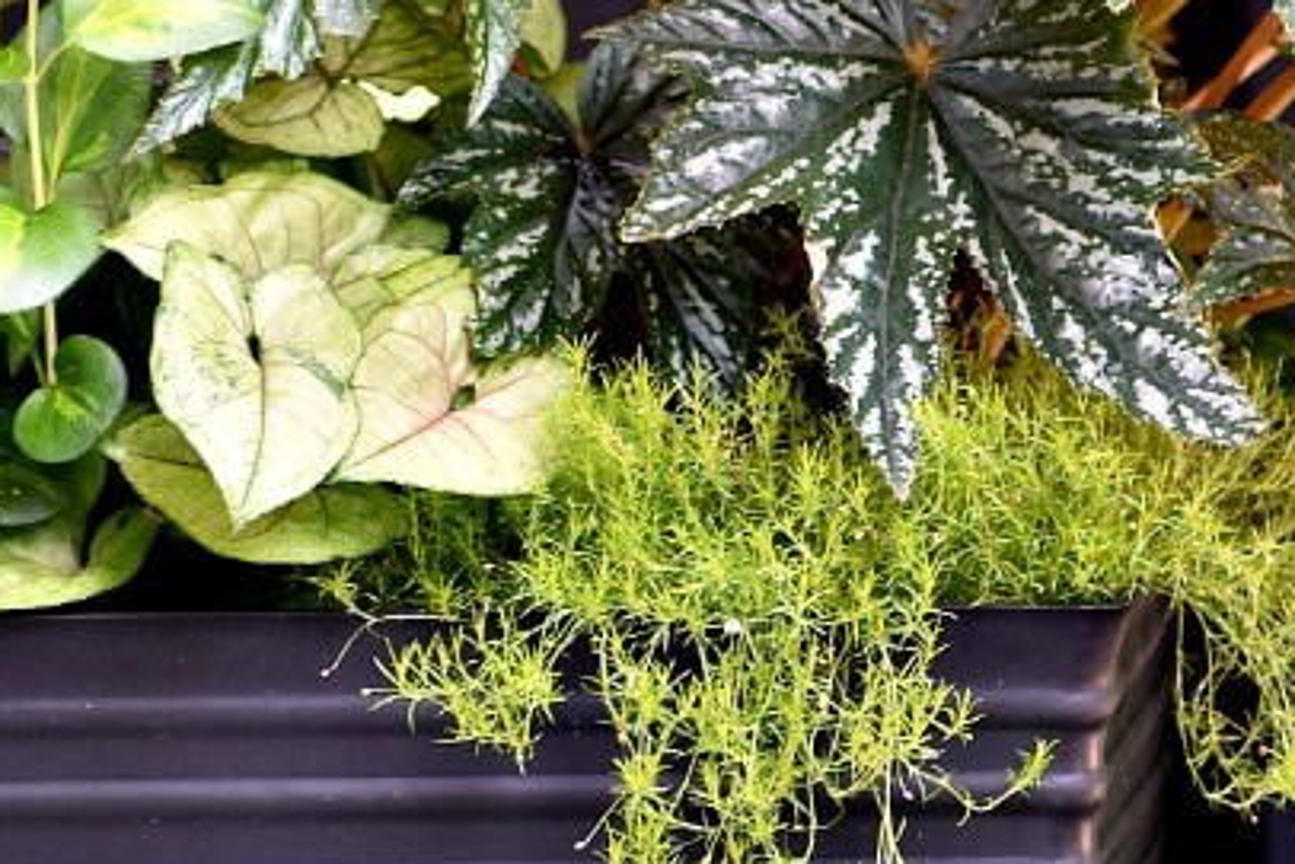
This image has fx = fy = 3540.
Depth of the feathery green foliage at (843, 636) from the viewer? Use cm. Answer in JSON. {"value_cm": 66.6}
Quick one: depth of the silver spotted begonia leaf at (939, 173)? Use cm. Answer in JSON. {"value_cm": 68.0}
